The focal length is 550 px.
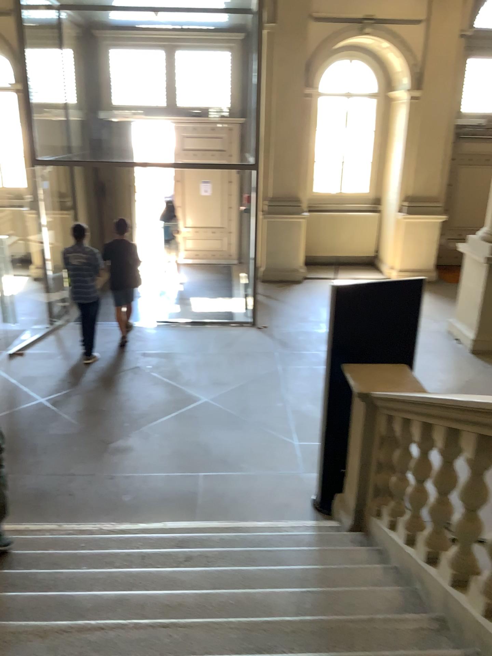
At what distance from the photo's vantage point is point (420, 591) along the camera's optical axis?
8.70 ft

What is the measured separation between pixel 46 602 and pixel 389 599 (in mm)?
1621

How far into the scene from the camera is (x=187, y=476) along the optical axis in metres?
4.66

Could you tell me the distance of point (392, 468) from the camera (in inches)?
133

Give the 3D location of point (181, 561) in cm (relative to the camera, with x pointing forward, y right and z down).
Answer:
(311, -36, 136)

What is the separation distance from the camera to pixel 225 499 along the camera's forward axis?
433 centimetres

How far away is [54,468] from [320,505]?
234 cm

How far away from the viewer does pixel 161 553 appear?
3254mm

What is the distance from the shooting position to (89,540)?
135 inches

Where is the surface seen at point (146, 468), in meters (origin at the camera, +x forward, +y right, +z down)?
(4.79, -0.87, 1.30)

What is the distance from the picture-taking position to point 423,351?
4.12 m

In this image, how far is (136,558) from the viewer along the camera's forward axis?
315cm

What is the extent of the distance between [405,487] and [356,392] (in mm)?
662

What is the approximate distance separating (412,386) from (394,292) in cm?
76

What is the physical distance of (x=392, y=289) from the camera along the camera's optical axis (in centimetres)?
388

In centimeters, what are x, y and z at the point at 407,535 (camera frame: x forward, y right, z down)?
(309, 92, 121)

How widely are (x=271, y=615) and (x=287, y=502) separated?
1947mm
